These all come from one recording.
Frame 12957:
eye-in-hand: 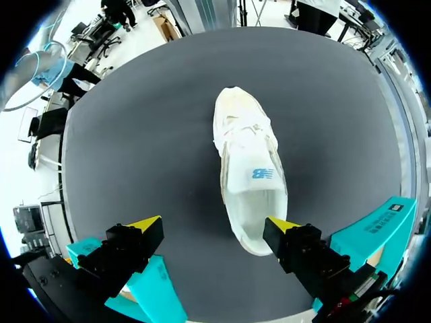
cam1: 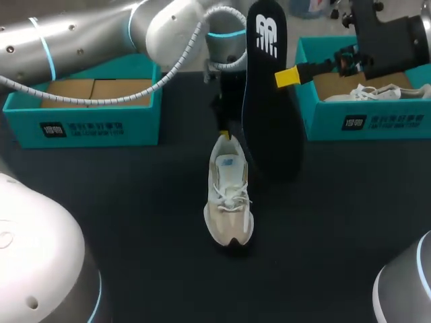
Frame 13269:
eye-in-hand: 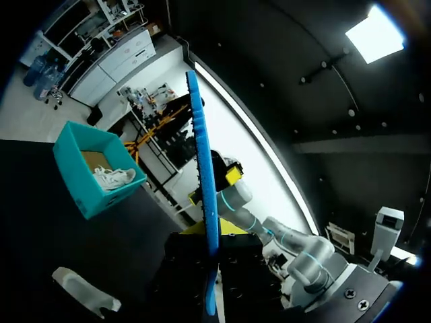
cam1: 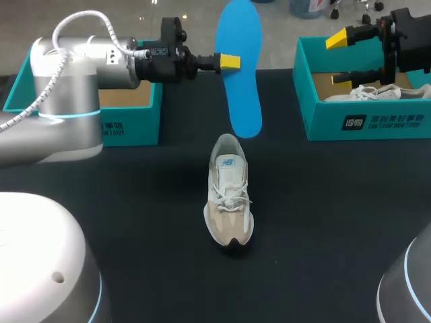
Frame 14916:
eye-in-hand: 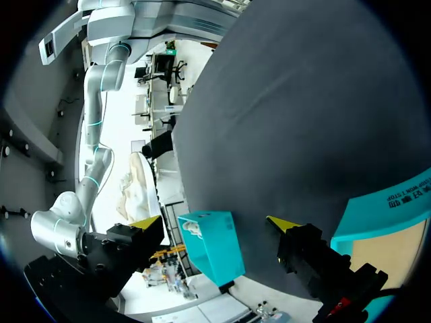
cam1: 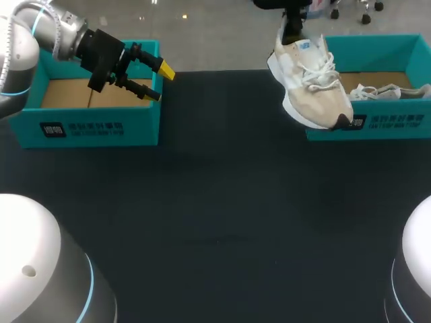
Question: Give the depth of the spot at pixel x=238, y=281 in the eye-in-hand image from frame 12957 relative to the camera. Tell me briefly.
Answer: About 25.2 centimeters.

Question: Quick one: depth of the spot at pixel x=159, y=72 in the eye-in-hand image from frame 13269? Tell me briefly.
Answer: Roughly 284.1 centimeters from the viewpoint.

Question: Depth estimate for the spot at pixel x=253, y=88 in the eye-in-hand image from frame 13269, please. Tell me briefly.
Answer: About 290.7 centimeters.

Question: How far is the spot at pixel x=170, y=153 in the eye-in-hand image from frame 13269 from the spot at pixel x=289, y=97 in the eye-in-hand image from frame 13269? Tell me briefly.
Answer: Around 265.9 centimeters, point to point.

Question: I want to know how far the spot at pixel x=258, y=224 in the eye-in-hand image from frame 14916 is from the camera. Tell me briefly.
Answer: About 40.6 centimeters.

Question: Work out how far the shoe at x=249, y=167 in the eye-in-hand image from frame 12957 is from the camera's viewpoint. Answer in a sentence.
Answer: It's roughly 14.9 centimeters from the lens.

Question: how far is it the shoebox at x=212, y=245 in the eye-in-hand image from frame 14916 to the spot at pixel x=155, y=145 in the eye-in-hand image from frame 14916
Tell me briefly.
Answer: Around 201.6 centimeters.

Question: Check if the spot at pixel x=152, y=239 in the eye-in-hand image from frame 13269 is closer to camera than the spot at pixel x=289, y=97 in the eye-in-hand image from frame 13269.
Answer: yes

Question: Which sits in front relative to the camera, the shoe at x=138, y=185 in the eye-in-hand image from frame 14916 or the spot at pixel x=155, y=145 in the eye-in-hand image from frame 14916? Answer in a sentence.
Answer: The shoe at x=138, y=185 in the eye-in-hand image from frame 14916 is the nearer one.

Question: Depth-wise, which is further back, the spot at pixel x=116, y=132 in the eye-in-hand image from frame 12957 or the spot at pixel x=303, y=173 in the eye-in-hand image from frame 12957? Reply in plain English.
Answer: the spot at pixel x=116, y=132 in the eye-in-hand image from frame 12957

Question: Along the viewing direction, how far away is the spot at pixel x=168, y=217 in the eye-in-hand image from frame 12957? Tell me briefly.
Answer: About 29.1 centimeters.

